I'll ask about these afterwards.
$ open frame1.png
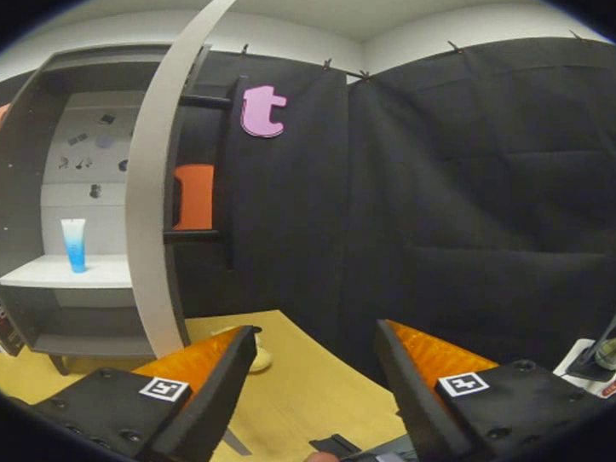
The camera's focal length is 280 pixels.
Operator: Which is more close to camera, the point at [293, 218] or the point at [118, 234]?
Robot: point at [118, 234]
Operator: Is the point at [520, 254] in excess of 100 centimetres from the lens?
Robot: no
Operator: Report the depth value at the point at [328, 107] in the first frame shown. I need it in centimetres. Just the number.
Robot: 110.1
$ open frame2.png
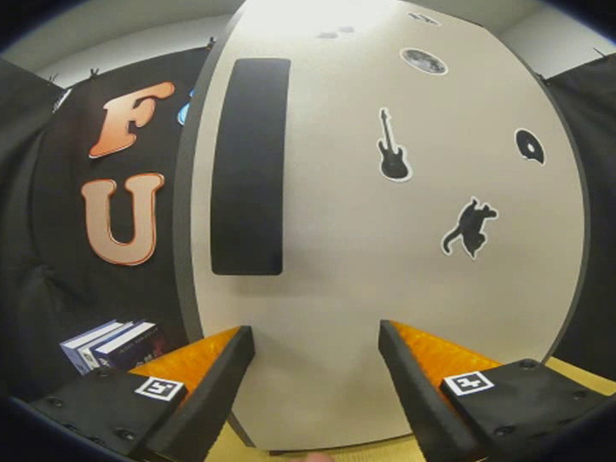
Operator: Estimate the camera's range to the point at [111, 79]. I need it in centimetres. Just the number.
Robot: 70.3
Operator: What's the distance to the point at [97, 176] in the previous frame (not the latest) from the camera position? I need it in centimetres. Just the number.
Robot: 63.6
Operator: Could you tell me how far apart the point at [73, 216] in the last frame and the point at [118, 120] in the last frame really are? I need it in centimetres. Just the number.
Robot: 39.6
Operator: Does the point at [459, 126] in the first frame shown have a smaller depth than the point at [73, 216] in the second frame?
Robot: no
